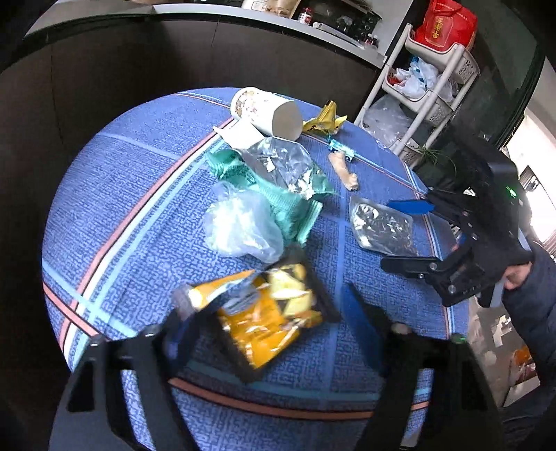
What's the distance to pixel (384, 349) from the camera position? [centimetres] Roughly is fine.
Approximately 6 cm
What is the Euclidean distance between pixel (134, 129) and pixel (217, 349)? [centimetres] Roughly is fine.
Approximately 25 cm
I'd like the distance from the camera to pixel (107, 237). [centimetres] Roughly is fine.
Approximately 12 cm
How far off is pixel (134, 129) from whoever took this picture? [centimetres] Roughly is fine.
Approximately 19 cm
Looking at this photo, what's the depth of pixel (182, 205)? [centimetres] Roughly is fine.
Approximately 15 cm
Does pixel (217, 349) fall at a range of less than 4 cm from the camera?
No
